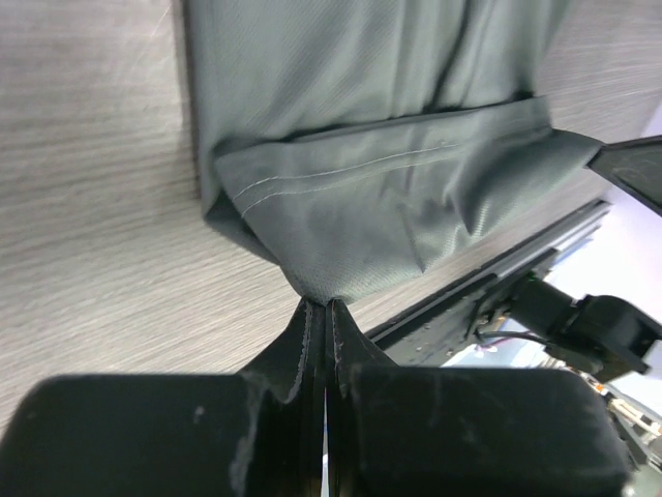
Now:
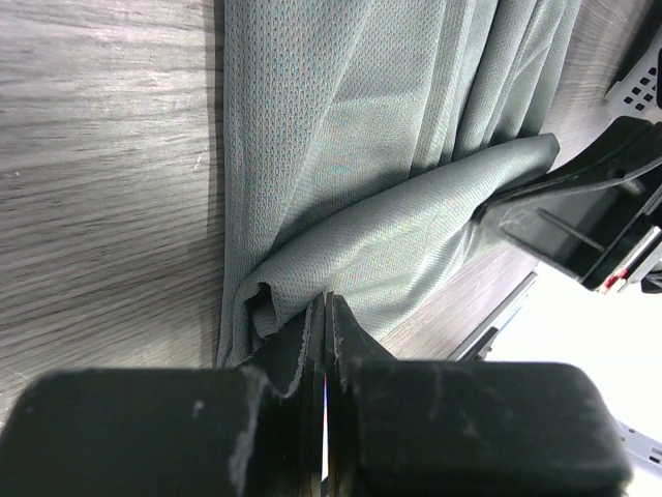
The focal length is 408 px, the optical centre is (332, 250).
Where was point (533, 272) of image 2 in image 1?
[604, 201]
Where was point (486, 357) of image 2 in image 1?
[544, 279]
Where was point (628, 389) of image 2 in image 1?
out of view
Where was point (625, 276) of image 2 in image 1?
out of view
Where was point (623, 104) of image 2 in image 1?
out of view
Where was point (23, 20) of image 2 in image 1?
out of view
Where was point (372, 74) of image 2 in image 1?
out of view
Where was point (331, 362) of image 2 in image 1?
on the gripper
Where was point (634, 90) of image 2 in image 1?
out of view
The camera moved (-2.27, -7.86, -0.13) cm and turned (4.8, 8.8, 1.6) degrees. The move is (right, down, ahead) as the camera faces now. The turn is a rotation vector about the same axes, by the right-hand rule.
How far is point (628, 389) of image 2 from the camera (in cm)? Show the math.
Same point in image 1: out of view, so can't triangulate
Depth by eye: about 71.2 cm
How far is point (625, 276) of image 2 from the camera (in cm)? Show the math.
Same point in image 1: out of view, so can't triangulate
Depth by eye: about 24.2 cm
